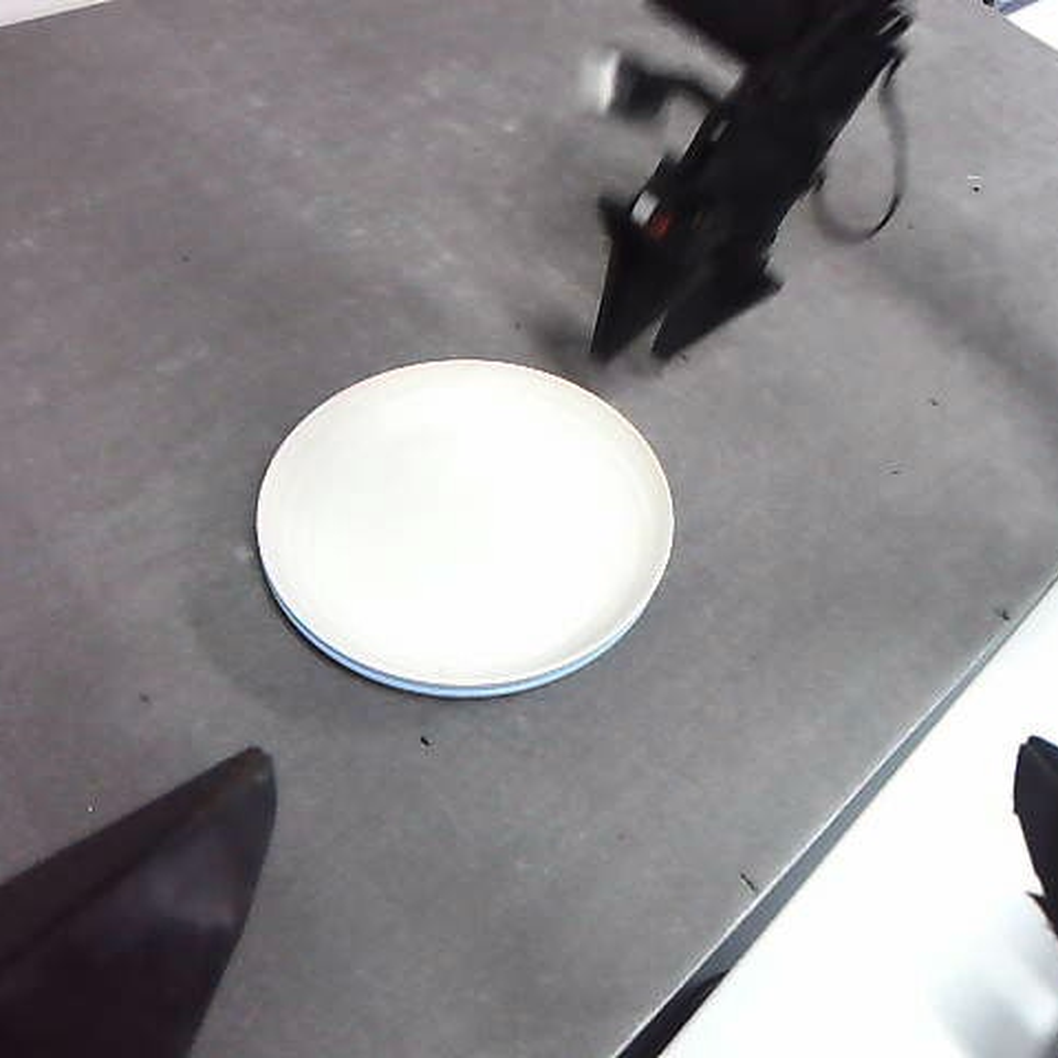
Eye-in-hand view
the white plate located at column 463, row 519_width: 20.7 cm
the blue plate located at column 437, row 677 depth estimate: 46.4 cm
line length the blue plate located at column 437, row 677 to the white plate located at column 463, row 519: 9.1 cm
